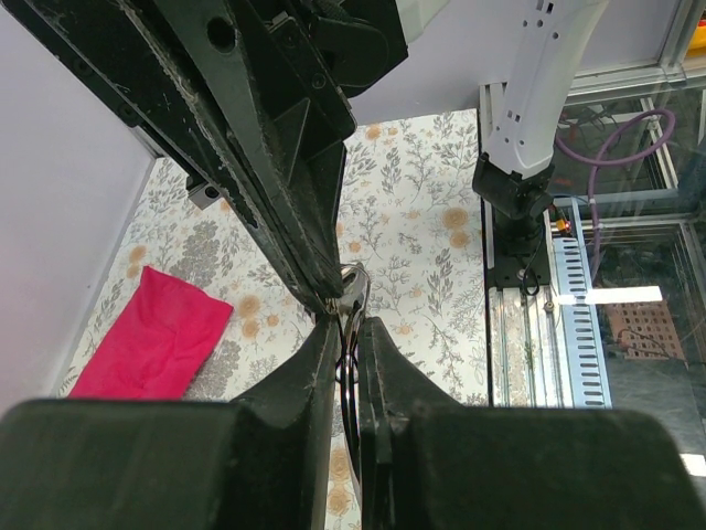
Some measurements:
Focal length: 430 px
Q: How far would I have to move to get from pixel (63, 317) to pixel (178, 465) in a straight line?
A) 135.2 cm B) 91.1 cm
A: B
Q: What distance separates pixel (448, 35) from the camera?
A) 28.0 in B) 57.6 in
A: A
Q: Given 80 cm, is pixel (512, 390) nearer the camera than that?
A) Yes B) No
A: A
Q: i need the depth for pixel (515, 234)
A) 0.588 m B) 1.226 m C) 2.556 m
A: A
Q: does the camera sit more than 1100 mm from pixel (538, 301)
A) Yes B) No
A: B
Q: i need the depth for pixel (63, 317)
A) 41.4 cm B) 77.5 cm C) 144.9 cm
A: B
